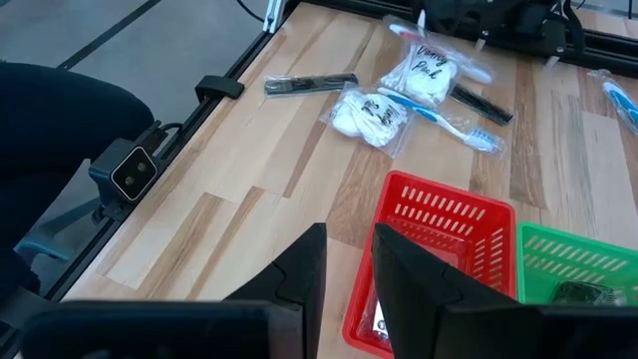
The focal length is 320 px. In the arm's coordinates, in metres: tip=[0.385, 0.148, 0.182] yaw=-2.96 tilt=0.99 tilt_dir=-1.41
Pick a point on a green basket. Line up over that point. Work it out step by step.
Green basket: pixel (561, 257)
Going straight down, the gripper lands at: (322, 340)
Error right in the image ≈ 0.203 m
Error up in the image ≈ 0.060 m
Image right, in the arm's axes = (cos(yaw), sin(yaw)) = (cos(-2.96), sin(-2.96)) = (-0.984, -0.181)
Image up, in the arm's axes = (-sin(yaw), cos(yaw)) = (0.181, -0.984)
Move = error right × image right + error up × image up = 0.203 × (-0.984, -0.181) + 0.060 × (0.181, -0.984) = (-0.189, -0.096) m
Target = tip + move = (0.385, 0.148) + (-0.189, -0.096) = (0.196, 0.052) m
Distance to move = √((-0.189)² + (-0.096)²) = 0.212 m
Lined up already (within 0.02 m)? 0.212 ≥ 0.02, so no
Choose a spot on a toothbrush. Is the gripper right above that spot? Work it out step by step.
Toothbrush: pixel (479, 139)
Going straight down, the gripper lands at: (322, 340)
Error right in the image ≈ 0.192 m
Error up in the image ≈ 0.224 m
Image right, in the arm's axes = (cos(yaw), sin(yaw)) = (cos(-2.96), sin(-2.96)) = (-0.984, -0.181)
Image up, in the arm's axes = (-sin(yaw), cos(yaw)) = (0.181, -0.984)
Move = error right × image right + error up × image up = 0.192 × (-0.984, -0.181) + 0.224 × (0.181, -0.984) = (-0.148, -0.255) m
Target = tip + move = (0.385, 0.148) + (-0.148, -0.255) = (0.237, -0.107) m
Distance to move = √((-0.148)² + (-0.255)²) = 0.295 m
Lined up (within 0.02 m)? 0.295 ≥ 0.02, so no
